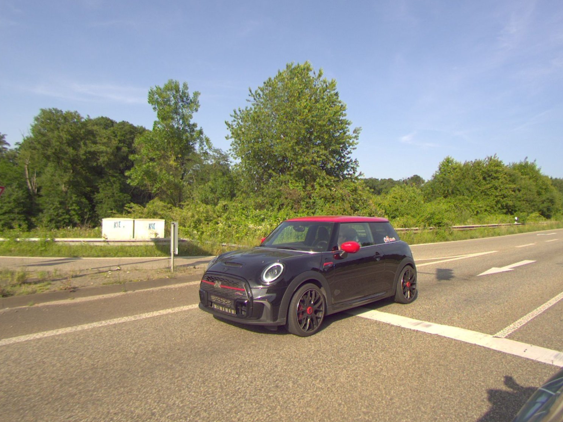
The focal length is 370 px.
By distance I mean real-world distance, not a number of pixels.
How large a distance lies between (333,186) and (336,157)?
1693 millimetres

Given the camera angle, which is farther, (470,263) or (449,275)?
(470,263)

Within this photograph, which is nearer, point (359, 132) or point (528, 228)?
point (359, 132)

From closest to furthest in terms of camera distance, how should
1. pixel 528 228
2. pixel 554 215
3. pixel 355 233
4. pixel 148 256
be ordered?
pixel 355 233
pixel 148 256
pixel 528 228
pixel 554 215

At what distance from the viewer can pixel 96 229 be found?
1799 cm

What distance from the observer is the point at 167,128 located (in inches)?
814

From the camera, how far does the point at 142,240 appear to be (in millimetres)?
15351

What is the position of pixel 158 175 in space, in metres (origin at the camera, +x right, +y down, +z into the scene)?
(-6.91, -1.94, 20.23)

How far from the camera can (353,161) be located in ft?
88.9

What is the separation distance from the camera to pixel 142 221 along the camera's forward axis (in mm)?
16668

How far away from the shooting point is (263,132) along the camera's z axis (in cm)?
2352

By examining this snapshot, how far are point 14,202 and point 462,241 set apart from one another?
3215 inches

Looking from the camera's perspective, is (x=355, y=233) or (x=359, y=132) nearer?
(x=355, y=233)

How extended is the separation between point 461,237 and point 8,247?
79.3ft

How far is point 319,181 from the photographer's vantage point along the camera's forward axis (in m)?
22.0

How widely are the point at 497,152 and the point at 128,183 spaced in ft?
138

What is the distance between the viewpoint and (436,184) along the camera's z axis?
51770mm

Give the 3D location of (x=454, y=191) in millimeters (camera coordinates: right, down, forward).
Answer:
(22571, -2511, 50638)

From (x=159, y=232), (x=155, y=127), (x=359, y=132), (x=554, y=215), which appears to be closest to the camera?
(x=159, y=232)

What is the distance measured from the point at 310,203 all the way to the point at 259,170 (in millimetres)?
5223

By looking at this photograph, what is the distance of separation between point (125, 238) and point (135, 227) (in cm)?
66

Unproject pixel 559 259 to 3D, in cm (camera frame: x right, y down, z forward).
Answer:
(908, 154, 1292)

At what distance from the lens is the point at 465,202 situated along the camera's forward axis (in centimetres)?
4280
